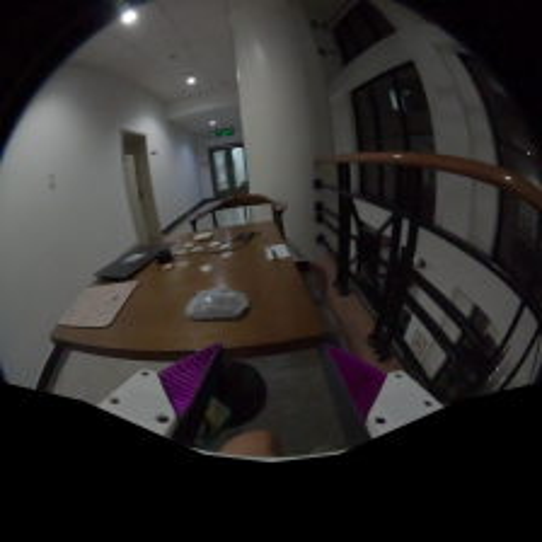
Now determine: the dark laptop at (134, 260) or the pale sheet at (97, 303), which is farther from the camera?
The dark laptop
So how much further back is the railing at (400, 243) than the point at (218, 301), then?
0.35 m
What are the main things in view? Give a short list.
Table, chair, railing, column, door, windows, plastic bag
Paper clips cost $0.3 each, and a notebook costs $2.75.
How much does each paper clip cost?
Each paper clip costs $0.3.
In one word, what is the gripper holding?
Nothing
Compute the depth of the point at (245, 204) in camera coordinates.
1.59 m
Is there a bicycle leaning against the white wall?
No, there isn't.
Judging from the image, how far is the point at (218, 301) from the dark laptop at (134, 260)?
0.51 m
